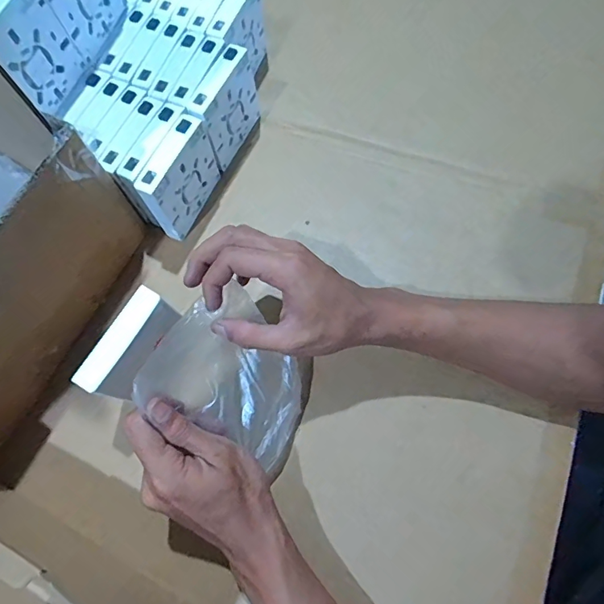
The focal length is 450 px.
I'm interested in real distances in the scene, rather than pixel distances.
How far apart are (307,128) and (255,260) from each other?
26.0 cm

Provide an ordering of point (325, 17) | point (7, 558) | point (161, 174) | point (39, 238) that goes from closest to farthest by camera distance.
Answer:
point (7, 558), point (39, 238), point (161, 174), point (325, 17)

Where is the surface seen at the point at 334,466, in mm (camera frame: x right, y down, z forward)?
(28, 140, 378)

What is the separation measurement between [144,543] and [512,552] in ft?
0.96

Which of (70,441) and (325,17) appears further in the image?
(325,17)

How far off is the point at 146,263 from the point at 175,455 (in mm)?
220

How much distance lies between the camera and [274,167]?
0.47 meters

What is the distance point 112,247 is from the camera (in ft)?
1.38

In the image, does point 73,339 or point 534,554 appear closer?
point 534,554

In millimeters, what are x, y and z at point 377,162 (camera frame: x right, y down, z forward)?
(81, -150, 478)

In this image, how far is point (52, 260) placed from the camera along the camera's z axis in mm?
357

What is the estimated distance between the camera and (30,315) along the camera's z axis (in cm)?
35.8

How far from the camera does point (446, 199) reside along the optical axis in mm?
458

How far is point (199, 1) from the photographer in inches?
17.85

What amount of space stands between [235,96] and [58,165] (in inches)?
7.91

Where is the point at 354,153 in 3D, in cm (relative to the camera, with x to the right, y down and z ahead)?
(5.7, -16.0, 48.3)

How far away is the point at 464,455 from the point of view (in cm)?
37.6

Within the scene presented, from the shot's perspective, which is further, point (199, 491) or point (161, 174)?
point (161, 174)

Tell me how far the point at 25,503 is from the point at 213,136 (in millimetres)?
367

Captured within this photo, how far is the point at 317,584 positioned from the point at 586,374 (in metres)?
0.25

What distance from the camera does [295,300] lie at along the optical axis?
1.017 feet

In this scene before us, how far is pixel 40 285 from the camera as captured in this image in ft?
1.16

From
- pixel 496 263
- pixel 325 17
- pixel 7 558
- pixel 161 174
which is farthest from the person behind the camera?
pixel 325 17
